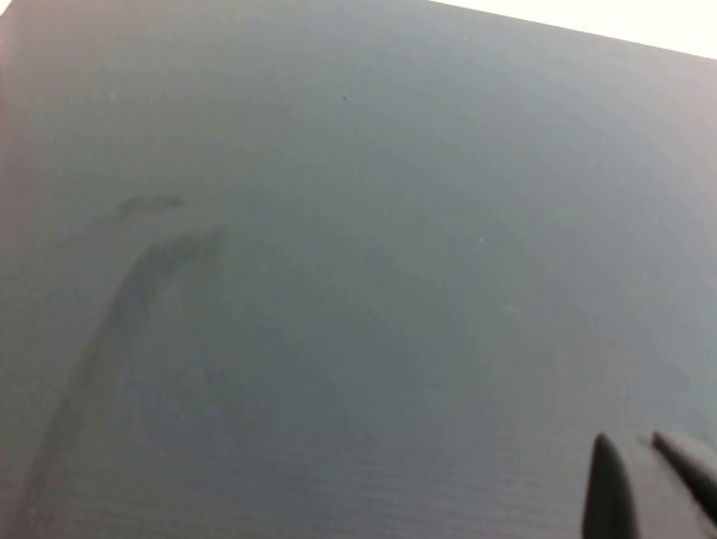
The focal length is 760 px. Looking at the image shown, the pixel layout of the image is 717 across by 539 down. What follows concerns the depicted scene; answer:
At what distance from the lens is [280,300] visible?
251 mm

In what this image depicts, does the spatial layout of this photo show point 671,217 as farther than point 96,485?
Yes

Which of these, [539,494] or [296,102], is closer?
[539,494]

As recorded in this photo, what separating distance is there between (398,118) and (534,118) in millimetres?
75

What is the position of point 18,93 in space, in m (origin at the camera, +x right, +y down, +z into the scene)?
(-0.137, -0.071, 0.305)

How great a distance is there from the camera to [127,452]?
0.649 ft

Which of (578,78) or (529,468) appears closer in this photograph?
(529,468)

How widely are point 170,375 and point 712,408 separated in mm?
178

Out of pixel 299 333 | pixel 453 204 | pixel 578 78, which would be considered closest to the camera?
pixel 299 333

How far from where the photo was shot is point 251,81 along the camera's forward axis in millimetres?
352

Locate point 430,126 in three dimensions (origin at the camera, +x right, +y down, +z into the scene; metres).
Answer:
(0.033, -0.067, 0.357)

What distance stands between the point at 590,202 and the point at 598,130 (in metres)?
0.070

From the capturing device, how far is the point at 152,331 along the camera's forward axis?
0.752ft

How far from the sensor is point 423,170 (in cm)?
32.9

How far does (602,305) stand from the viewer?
286 millimetres

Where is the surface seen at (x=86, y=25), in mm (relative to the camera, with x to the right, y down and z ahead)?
(-128, -115, 357)

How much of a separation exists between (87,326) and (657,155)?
0.942 ft

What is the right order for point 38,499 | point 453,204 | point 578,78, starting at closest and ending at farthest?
point 38,499 < point 453,204 < point 578,78

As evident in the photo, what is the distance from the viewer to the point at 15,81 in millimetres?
311

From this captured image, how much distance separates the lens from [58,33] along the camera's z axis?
1.138ft

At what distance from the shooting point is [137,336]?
8.93 inches

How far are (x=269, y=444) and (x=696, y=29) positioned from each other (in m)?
0.440

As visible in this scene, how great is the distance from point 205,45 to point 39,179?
0.131m
